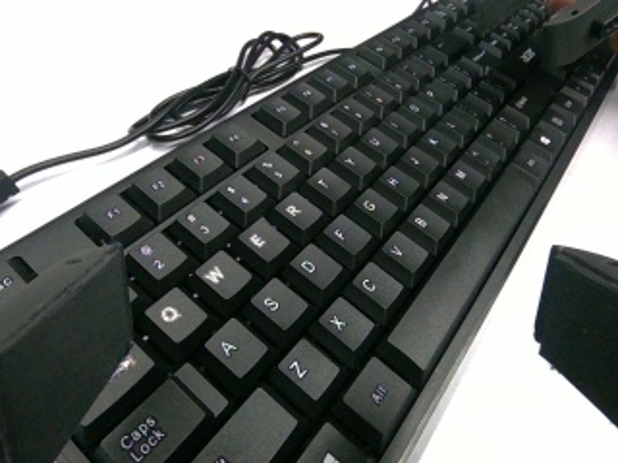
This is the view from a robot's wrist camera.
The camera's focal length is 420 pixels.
How far is the spot at (x=564, y=99) located from the spot at (x=85, y=20) in inches?
Around 11.1 inches, point to point.
How far off is the spot at (x=31, y=124) from whoever took this picture in inches?
Close to 7.1 inches.
How long would a straight line from the spot at (x=425, y=176) to the spot at (x=412, y=114) be in inches?
Around 1.6 inches.
